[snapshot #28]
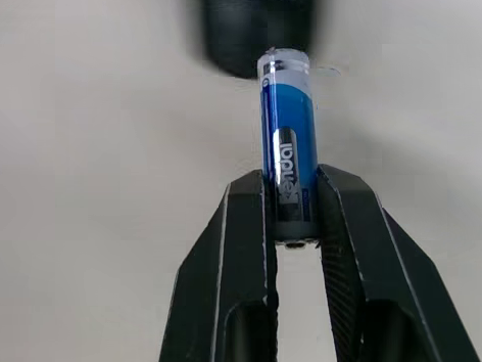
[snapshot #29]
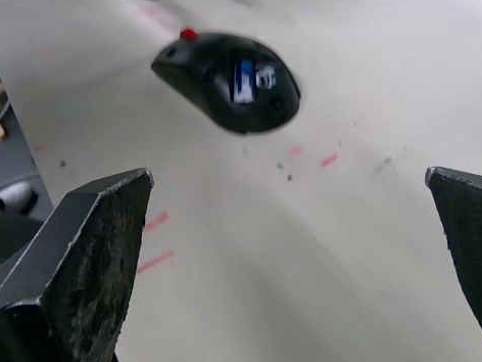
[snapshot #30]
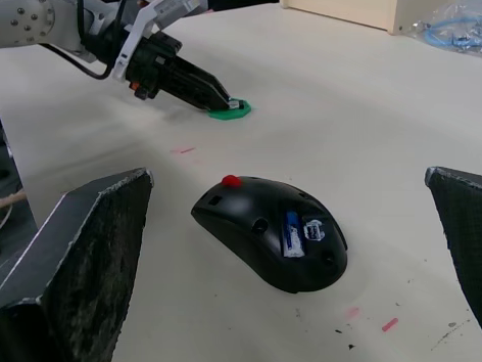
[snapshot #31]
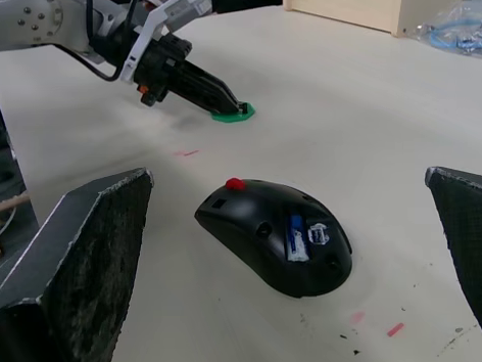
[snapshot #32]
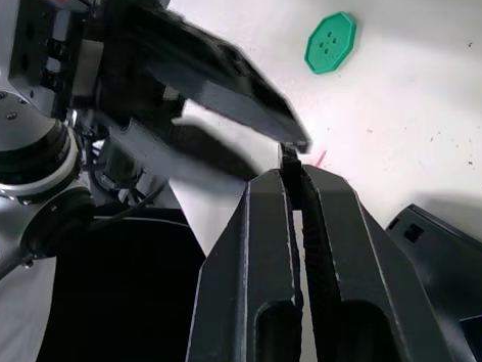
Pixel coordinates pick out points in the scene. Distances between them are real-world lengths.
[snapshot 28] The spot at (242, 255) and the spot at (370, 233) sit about 2.2 cm from each other.
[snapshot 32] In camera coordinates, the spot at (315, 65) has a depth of 29.0 cm.
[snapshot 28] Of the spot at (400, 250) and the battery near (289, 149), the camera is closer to the spot at (400, 250).
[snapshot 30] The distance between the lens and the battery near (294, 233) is 23.2 cm.
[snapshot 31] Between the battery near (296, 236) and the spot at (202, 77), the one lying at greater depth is the spot at (202, 77).
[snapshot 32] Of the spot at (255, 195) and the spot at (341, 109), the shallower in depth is the spot at (255, 195).
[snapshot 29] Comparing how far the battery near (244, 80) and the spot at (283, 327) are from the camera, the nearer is the spot at (283, 327).
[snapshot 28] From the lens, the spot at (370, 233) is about 6.8 cm away.
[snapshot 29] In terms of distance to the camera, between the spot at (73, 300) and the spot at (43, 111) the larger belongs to the spot at (43, 111).
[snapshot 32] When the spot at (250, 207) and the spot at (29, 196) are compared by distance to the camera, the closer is the spot at (250, 207).
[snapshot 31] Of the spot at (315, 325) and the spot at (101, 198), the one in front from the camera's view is the spot at (101, 198).
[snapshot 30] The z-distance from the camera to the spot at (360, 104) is 42.0 cm.
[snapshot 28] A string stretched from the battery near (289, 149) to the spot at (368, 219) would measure 2.7 cm.
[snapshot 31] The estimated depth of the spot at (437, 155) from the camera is 33.0 cm.
